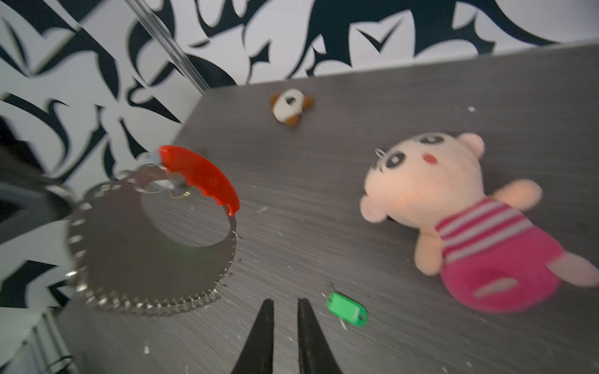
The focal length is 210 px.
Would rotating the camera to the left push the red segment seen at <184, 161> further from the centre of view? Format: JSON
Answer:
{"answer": "no"}
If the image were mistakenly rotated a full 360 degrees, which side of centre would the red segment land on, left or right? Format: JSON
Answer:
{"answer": "left"}
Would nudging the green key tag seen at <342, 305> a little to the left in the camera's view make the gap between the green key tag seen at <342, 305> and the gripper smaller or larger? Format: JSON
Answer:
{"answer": "smaller"}
